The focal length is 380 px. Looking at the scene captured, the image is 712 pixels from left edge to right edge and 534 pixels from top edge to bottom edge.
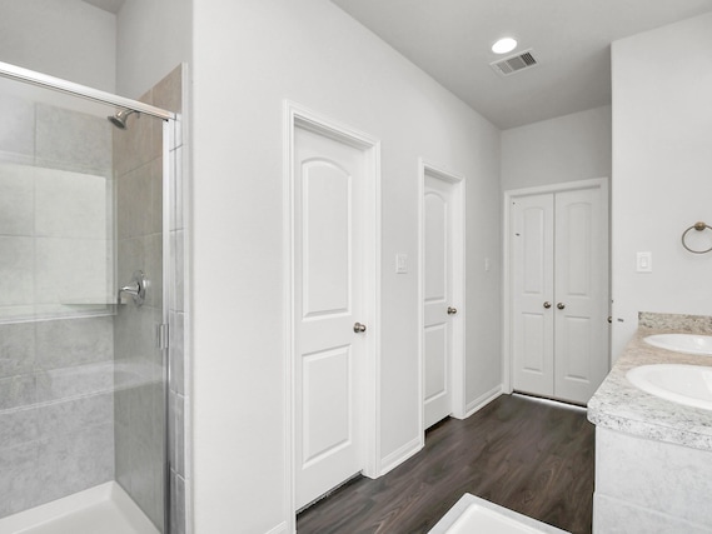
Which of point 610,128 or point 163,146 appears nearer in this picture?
point 163,146

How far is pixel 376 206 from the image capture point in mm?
2292

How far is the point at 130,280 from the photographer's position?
178 centimetres

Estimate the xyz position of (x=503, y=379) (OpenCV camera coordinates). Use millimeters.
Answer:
(1526, 1161, 3866)

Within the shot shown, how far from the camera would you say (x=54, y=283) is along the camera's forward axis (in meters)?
1.75

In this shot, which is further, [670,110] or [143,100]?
[670,110]

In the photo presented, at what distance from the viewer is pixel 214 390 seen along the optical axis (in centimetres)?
153

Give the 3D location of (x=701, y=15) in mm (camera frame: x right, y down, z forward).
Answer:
(1976, -1437, 2098)

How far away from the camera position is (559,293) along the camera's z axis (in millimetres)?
3591

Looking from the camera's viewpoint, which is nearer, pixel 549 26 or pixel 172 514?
pixel 172 514

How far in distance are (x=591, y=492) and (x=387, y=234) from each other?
74.4 inches

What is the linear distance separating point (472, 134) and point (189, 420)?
10.1 feet

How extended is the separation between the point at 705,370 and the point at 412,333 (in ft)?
5.09

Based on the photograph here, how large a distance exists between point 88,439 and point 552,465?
8.84ft

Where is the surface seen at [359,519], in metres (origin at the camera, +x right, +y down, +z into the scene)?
(0.02, 1.28, 1.93)

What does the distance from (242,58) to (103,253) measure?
107cm

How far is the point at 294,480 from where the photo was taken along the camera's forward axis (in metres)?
1.83

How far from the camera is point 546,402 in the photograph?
3.58 m

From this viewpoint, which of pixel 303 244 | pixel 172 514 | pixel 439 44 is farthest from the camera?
pixel 439 44

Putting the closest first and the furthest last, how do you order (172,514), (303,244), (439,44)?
(172,514), (303,244), (439,44)

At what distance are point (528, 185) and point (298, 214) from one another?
2.71 meters

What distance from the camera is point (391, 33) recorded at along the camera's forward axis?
7.62 feet

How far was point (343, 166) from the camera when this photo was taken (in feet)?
7.34
